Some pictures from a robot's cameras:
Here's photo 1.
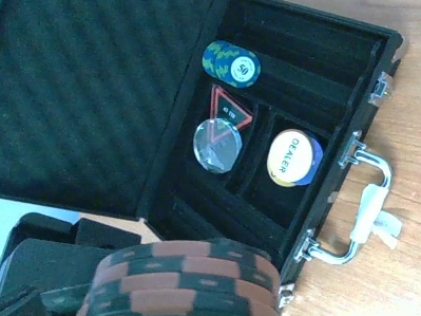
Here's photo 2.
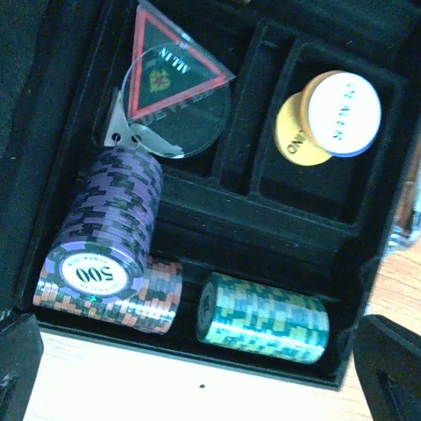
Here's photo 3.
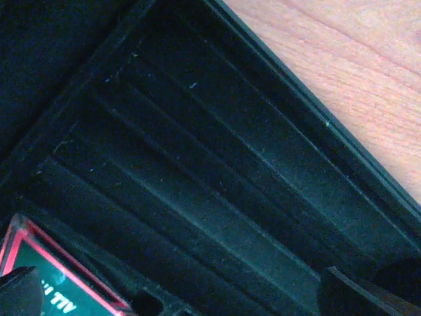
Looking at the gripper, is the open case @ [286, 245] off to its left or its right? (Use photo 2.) Hmm, right.
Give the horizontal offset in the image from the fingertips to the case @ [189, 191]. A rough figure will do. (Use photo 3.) Looks like 4 mm to the right.
